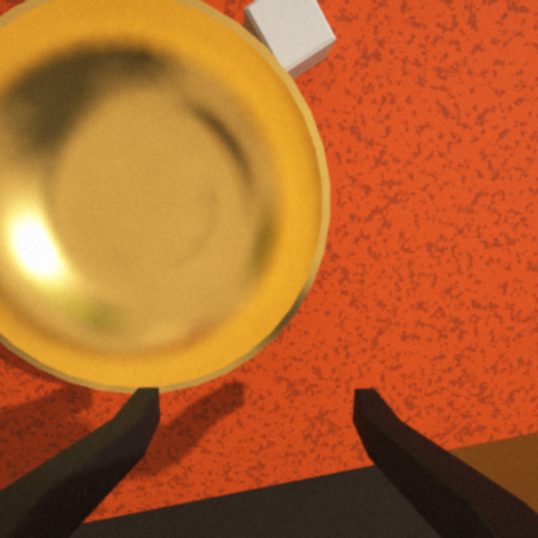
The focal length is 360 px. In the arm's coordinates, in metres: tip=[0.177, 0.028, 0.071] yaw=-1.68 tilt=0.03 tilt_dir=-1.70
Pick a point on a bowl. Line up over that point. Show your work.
Bowl: at (124, 189)
Going straight down, the gripper lands at: (253, 345)
Offset right in the picture ~ -0.060 m
Offset up in the picture ~ 0.079 m
Picture right, in the arm's axes = (cos(yaw), sin(yaw)) = (cos(-1.68), sin(-1.68)) = (-0.109, -0.994)
Picture up, in the arm's axes = (-sin(yaw), cos(yaw)) = (0.994, -0.109)
Move = offset right * picture right + offset up * picture up = -0.060 * (-0.109, -0.994) + 0.079 * (0.994, -0.109) = (0.085, 0.051) m
Goal = tip + move = (0.177, 0.028) + (0.085, 0.051) = (0.262, 0.079) m
Length of the move = sqrt(0.085**2 + 0.051**2) = 0.099 m
Lined up before moving (within 0.02 m)? 0.099 >= 0.02, so no
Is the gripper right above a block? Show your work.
Block: at (290, 31)
Going straight down, the gripper lands at: (253, 345)
Offset right in the picture ~ 0.014 m
Offset up in the picture ~ 0.140 m
Picture right, in the arm's axes = (cos(yaw), sin(yaw)) = (cos(-1.68), sin(-1.68)) = (-0.109, -0.994)
Picture up, in the arm's axes = (-sin(yaw), cos(yaw)) = (0.994, -0.109)
Move = offset right * picture right + offset up * picture up = 0.014 * (-0.109, -0.994) + 0.140 * (0.994, -0.109) = (0.138, -0.029) m
Goal = tip + move = (0.177, 0.028) + (0.138, -0.029) = (0.315, -0.001) m
Length of the move = sqrt(0.138**2 + (-0.029)**2) = 0.141 m
Lined up (within 0.02 m)? 0.141 >= 0.02, so no
